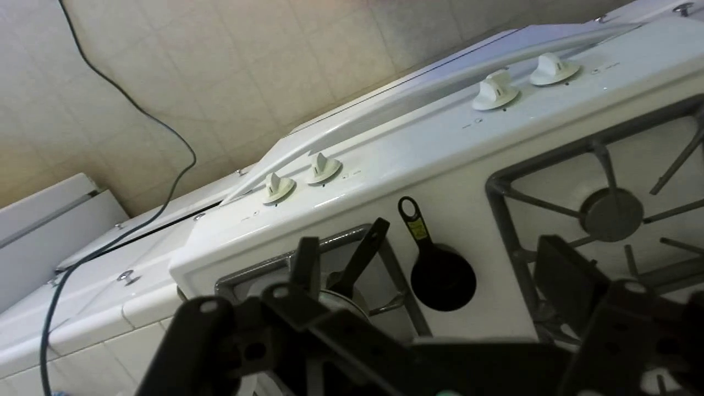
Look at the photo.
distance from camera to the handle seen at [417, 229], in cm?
47.9 centimeters

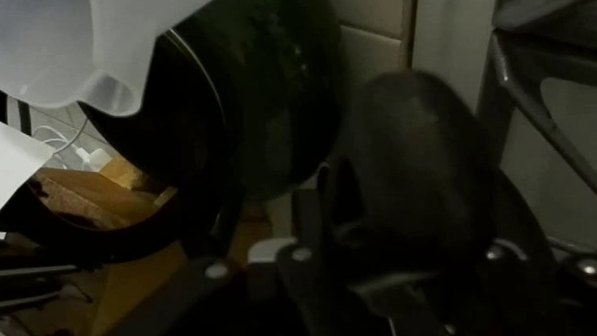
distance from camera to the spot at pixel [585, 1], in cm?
27.6 centimeters

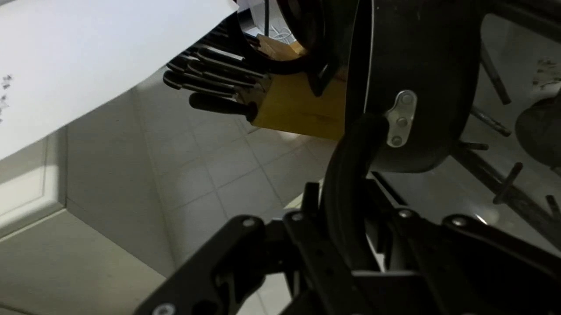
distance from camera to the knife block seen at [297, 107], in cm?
59.0 centimeters

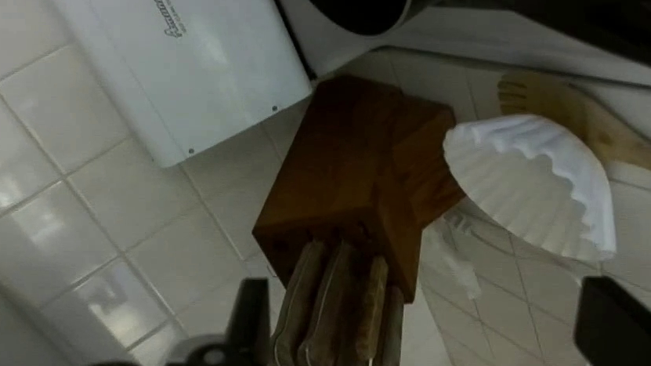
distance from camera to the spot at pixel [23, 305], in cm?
63.6 centimeters

